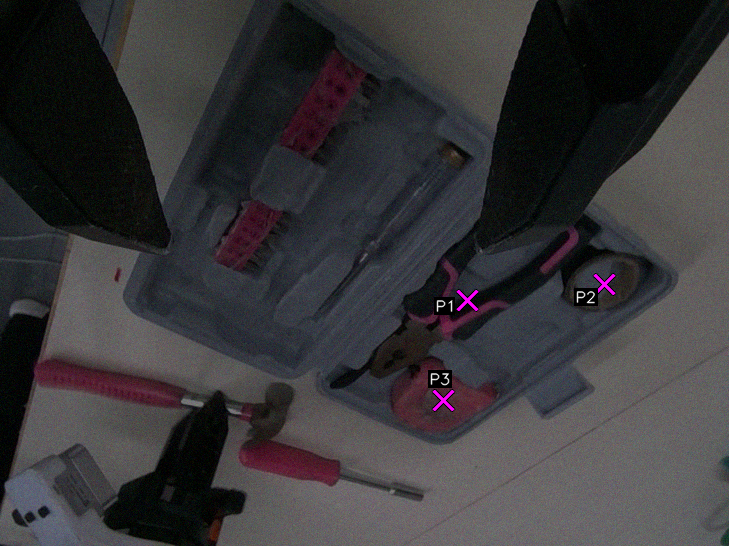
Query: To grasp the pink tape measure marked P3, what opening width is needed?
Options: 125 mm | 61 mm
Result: 61 mm
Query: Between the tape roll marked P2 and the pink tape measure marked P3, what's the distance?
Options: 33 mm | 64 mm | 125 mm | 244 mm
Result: 125 mm
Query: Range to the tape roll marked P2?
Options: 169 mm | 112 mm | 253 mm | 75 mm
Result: 253 mm
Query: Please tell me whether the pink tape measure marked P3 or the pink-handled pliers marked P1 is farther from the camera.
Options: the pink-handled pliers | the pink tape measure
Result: the pink tape measure
